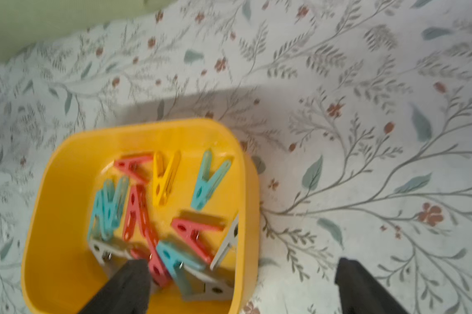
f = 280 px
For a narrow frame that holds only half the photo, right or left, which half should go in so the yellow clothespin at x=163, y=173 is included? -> left
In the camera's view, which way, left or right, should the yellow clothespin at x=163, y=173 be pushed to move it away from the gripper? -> left
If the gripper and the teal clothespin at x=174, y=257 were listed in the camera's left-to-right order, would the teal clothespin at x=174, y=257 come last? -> no
